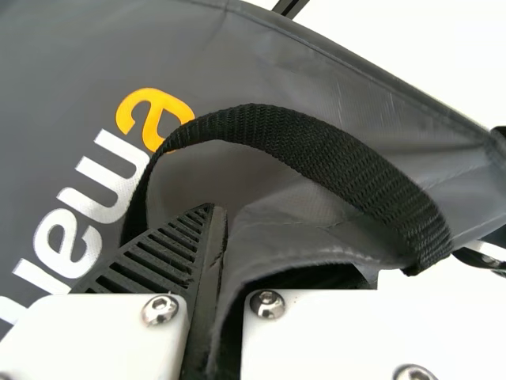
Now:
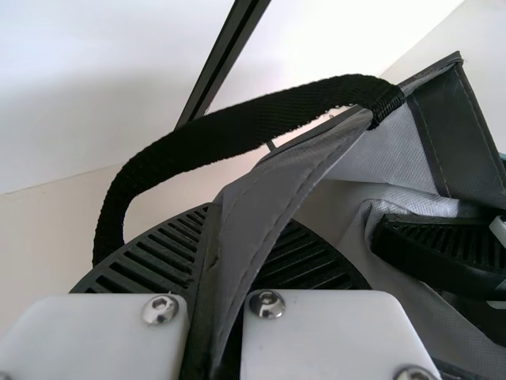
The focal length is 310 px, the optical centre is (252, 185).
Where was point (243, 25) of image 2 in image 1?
out of view
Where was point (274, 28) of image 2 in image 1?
out of view
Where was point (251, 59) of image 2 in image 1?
[313, 15]
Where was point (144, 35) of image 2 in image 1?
out of view
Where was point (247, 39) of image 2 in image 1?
out of view
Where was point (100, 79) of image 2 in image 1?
out of view
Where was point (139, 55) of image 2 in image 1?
out of view
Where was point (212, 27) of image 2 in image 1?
out of view
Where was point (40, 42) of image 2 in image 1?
out of view
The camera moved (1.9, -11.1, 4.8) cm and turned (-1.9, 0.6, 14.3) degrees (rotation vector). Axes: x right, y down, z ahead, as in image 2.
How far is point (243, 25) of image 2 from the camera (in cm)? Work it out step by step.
Same point in image 1: out of view, so can't triangulate
Depth ≈ 30.6 cm
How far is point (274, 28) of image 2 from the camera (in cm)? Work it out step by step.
Same point in image 1: out of view, so can't triangulate
Depth ≈ 33.8 cm
